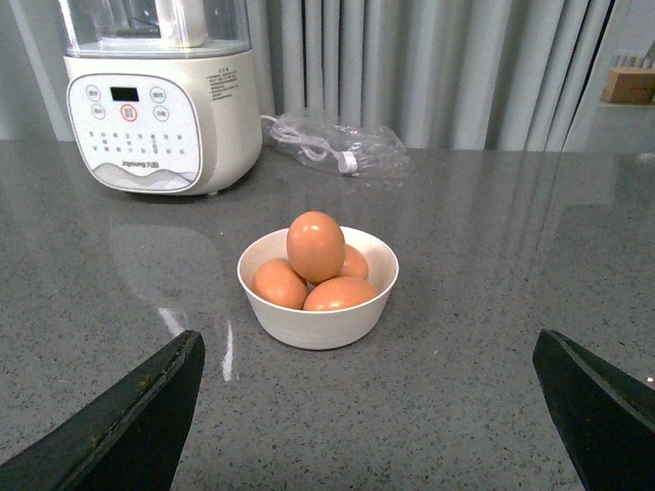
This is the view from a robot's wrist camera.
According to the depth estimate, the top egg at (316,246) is 277 mm from the camera.
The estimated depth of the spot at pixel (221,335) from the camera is 305 mm.
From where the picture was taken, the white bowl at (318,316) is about 259 mm away.
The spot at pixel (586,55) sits 622 mm from the camera.
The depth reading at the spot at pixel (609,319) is 322 mm.
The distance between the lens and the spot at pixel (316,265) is 284 mm.
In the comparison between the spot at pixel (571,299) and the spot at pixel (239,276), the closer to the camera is the spot at pixel (239,276).
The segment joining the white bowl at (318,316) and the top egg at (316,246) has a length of 49 mm.
